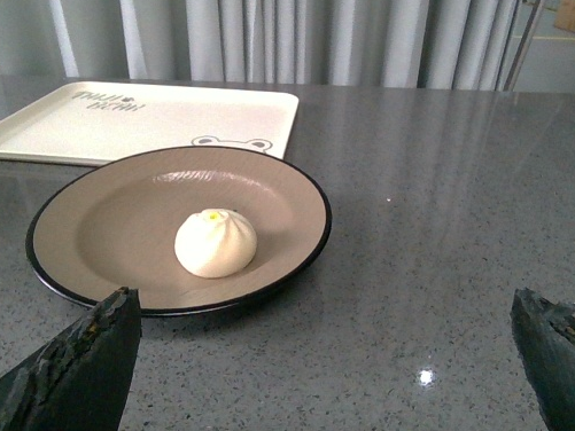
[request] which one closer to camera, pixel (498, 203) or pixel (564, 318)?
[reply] pixel (564, 318)
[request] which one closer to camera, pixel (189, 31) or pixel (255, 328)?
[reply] pixel (255, 328)
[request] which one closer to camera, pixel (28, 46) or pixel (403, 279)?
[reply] pixel (403, 279)
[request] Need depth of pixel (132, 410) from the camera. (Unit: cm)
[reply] 25.9
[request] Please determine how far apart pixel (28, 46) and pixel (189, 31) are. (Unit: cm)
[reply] 31.1
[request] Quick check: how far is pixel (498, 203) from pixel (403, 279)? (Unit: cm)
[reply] 17.3
